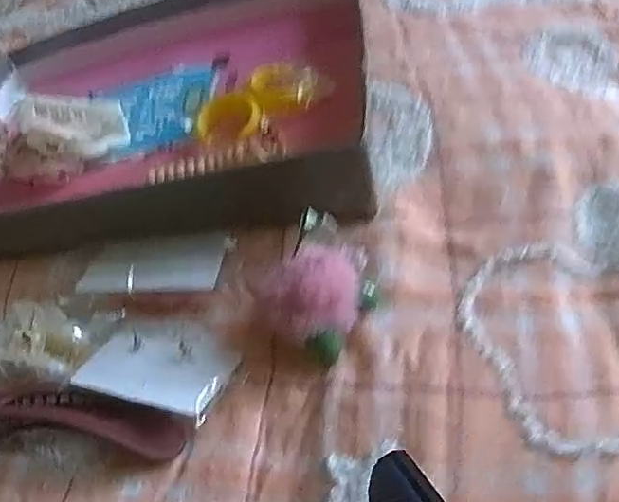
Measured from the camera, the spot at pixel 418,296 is 23 cm away.
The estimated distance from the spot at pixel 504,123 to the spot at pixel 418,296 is 11 cm.
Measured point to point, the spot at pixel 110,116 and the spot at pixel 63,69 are 17 cm apart.
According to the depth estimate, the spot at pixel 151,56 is 41 cm from the camera.
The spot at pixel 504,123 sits 28 cm from the camera.
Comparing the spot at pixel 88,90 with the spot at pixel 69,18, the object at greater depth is the spot at pixel 69,18.
